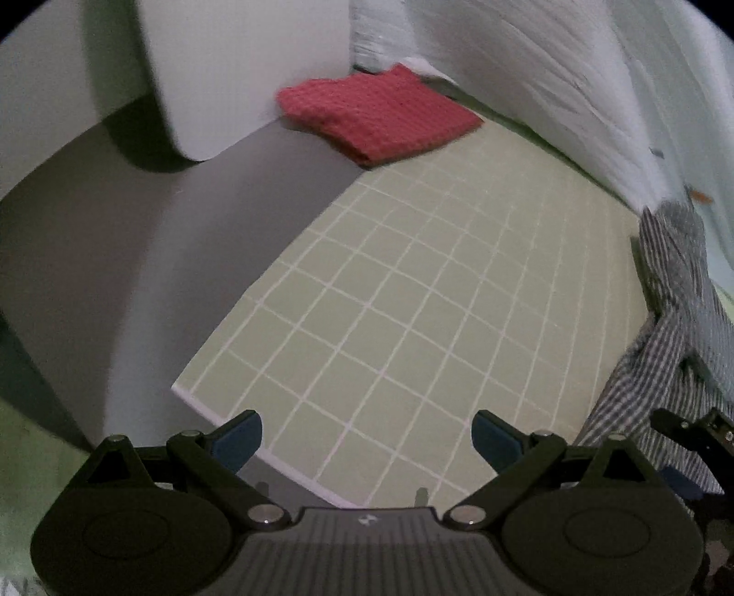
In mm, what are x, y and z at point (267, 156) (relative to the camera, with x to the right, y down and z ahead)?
(-132, -218, 373)

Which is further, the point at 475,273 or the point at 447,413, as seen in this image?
the point at 475,273

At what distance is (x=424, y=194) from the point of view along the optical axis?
369 mm

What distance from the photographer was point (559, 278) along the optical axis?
344 mm

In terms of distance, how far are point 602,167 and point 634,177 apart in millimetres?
72

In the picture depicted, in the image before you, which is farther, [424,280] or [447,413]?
[424,280]

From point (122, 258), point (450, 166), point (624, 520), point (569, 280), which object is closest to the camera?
point (624, 520)

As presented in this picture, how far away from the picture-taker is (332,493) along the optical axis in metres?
0.217

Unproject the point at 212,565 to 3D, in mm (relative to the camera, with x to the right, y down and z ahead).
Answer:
(-27, 39, 43)

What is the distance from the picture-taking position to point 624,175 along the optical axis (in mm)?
441

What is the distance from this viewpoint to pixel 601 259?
37.6 centimetres

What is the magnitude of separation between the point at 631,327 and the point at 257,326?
0.410 m

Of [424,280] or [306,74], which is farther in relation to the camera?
[306,74]

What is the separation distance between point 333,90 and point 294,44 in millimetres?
99

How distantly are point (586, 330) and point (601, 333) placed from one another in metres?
0.024

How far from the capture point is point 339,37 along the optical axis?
0.417 m

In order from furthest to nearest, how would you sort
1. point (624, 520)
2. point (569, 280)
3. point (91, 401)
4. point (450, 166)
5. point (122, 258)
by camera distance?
point (450, 166) > point (569, 280) > point (122, 258) > point (91, 401) > point (624, 520)

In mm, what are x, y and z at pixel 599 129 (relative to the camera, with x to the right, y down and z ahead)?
(372, -335, 408)

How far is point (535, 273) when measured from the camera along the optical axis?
0.339m

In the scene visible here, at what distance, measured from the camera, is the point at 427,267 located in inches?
12.49

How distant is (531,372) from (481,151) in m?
0.337

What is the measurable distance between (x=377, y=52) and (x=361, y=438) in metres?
0.619

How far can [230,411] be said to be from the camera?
0.232 m
